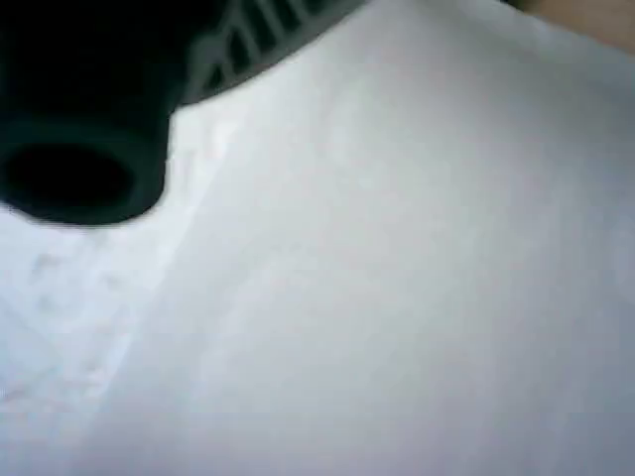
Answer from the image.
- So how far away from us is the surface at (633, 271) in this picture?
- About 229 mm
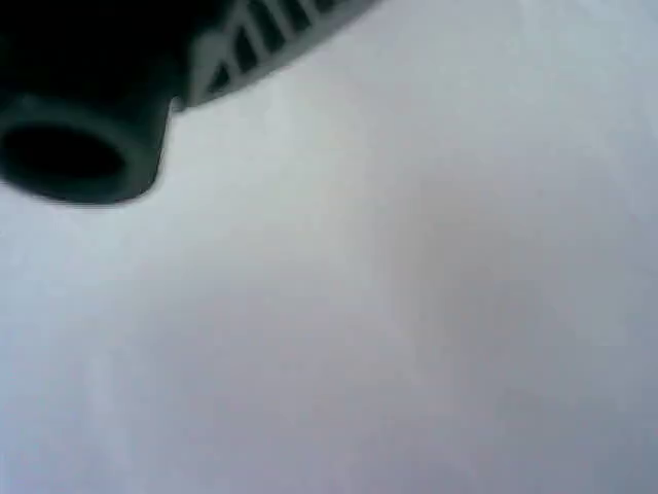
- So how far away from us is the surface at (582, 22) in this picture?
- About 156 mm
